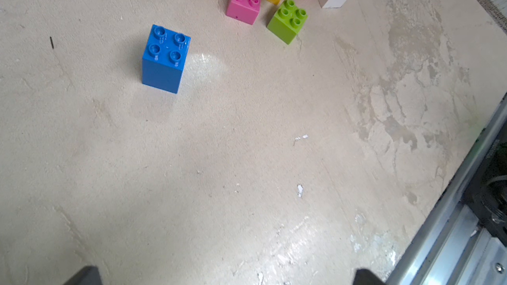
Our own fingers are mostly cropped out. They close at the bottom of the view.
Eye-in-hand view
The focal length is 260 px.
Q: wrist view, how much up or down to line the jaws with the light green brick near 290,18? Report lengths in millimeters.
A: 63mm up
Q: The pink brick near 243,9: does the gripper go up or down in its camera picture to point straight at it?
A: up
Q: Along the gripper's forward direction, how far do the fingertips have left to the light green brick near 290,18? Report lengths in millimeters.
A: 240mm
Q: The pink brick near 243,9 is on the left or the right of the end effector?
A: right
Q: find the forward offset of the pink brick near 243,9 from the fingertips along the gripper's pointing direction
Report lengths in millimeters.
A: 234mm
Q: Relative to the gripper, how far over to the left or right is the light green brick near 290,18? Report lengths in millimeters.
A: 65mm right
